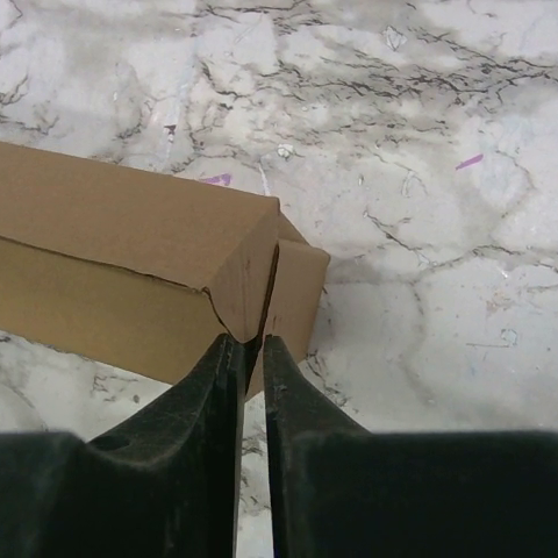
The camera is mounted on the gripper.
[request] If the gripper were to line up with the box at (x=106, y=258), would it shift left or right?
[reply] left
